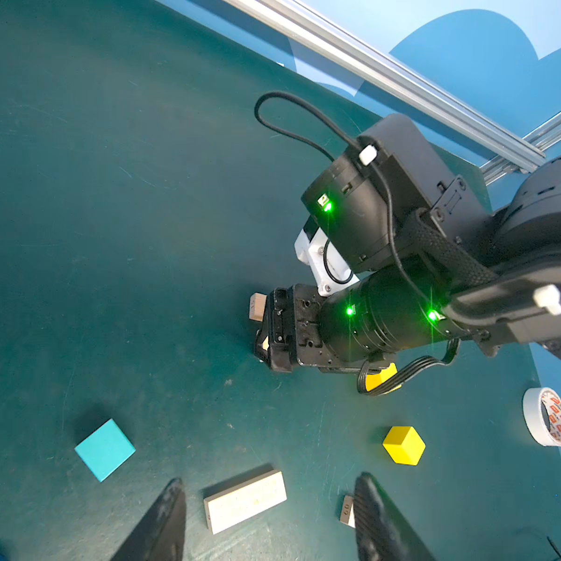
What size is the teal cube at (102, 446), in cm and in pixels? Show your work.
Actual size ≈ 3.0 cm
Opposite edges: (92, 433), (118, 466)
Apparent size = √((118 − 92)² + (466 − 433)²) = 42 px
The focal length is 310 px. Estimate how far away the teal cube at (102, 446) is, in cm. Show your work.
Distance = focal length × actual size / apparent size = 310 × 3.0 / 42 = 22.1 cm
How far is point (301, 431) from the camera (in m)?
0.34
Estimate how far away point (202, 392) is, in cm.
30.2
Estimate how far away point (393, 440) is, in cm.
38.0
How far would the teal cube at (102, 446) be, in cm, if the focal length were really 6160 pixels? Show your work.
Distance = focal length × actual size / apparent size = 6160 × 3.0 / 42 = 440.0 cm
